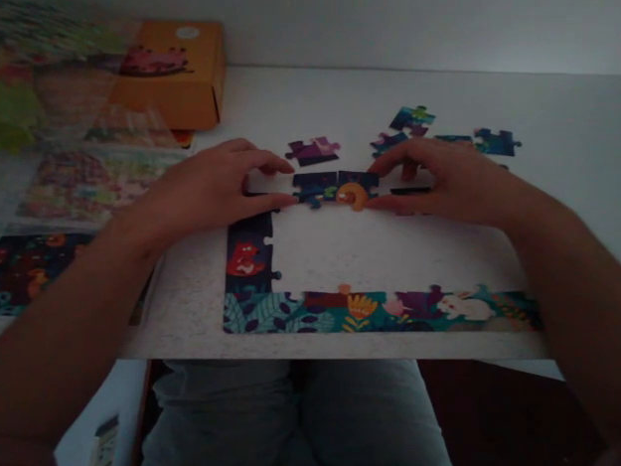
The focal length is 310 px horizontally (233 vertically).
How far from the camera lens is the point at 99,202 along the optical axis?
11.58 inches

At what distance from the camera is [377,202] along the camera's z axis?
1.055 ft

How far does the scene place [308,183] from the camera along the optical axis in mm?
328

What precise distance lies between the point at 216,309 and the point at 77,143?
0.253 metres

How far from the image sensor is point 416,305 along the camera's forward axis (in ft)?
0.973

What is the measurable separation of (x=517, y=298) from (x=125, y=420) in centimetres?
84.4

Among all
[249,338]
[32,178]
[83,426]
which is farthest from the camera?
[83,426]

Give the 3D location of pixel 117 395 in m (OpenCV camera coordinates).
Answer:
(-0.417, 0.464, 0.601)

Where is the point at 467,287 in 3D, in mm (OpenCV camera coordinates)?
(148, 70, 312)

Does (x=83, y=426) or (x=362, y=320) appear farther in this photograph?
(x=83, y=426)

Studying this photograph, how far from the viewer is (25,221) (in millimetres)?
283

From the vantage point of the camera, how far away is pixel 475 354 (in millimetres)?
295

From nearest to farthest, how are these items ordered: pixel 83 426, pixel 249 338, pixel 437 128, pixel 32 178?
pixel 249 338
pixel 32 178
pixel 437 128
pixel 83 426

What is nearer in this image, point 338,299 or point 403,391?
point 338,299

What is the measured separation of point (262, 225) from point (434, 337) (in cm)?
21.1

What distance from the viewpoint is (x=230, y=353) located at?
0.837 ft

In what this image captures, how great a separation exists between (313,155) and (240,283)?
0.664 ft

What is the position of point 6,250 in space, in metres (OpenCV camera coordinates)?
(-0.289, 0.022, 0.258)

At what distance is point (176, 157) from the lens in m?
0.308

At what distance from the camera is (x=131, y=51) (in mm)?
296

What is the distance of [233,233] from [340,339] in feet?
0.542

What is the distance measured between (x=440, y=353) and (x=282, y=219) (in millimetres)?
220

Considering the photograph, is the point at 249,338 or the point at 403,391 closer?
the point at 249,338
